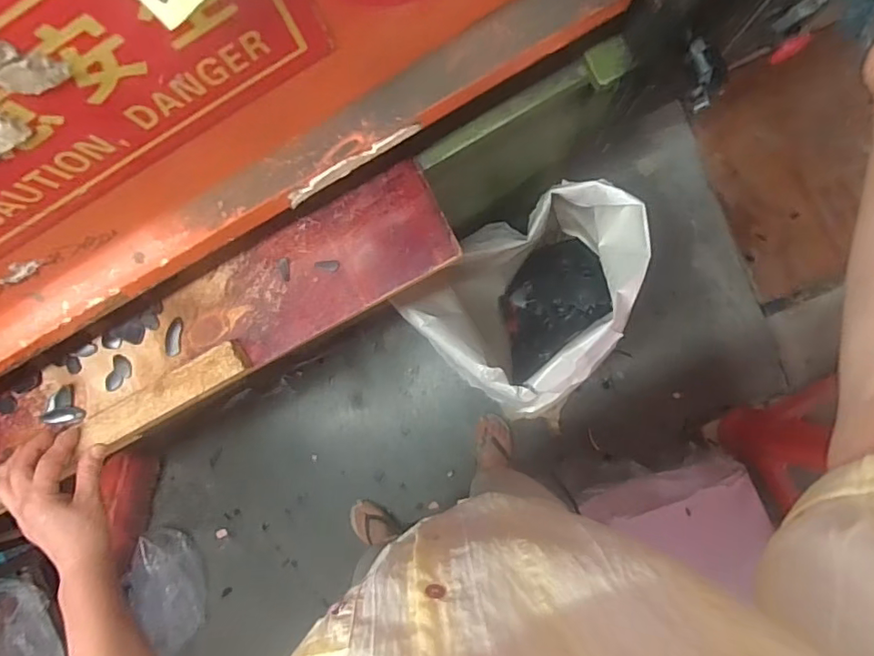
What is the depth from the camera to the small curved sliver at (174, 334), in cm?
51.4
